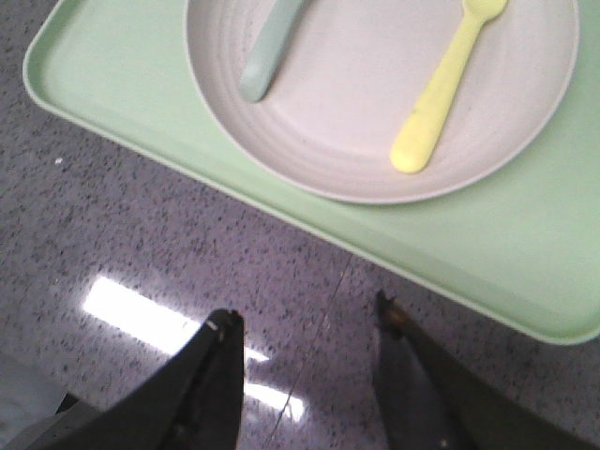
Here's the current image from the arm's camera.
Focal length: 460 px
Q: how far is the rectangular light green tray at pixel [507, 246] away from the gripper tips
A: 18.5 centimeters
Q: Say the move that gets the fingers lined up with the large round cream plastic plate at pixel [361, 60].
A: right: 3.6 centimeters, up: 5.9 centimeters
Q: Tell me how much farther the gripper must advance to line up with the large round cream plastic plate.
A: 21.1 centimeters
